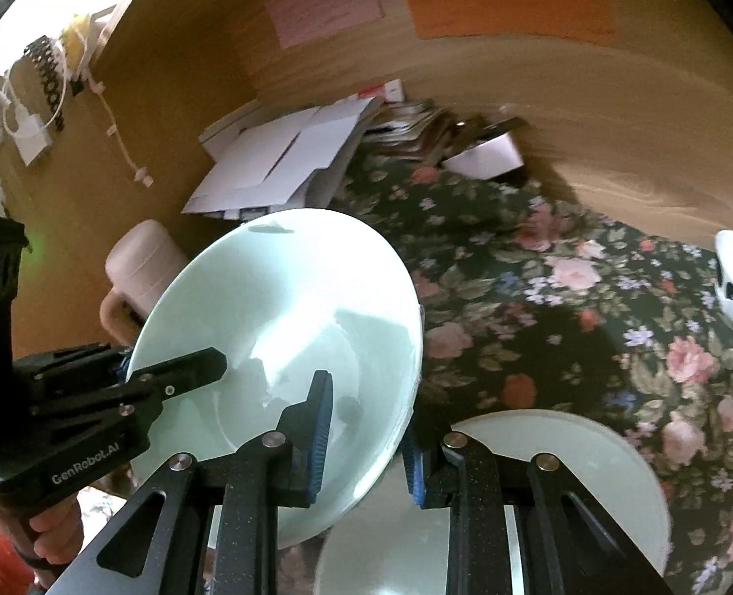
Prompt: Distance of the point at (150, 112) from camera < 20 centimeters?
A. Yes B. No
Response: B

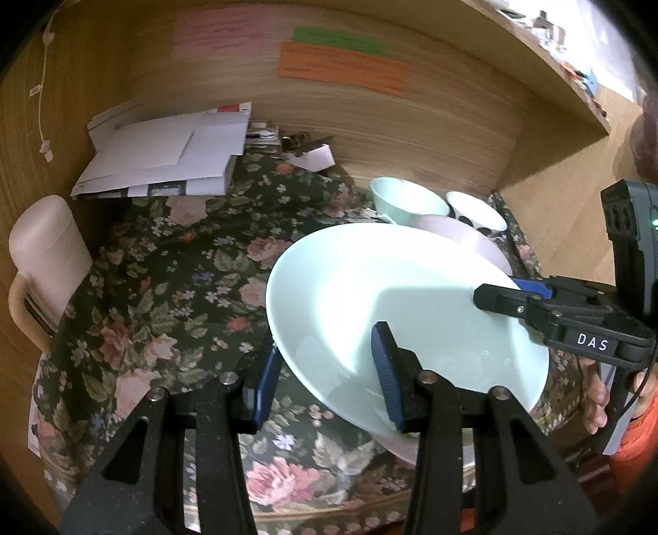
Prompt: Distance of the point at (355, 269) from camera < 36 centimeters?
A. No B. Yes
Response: B

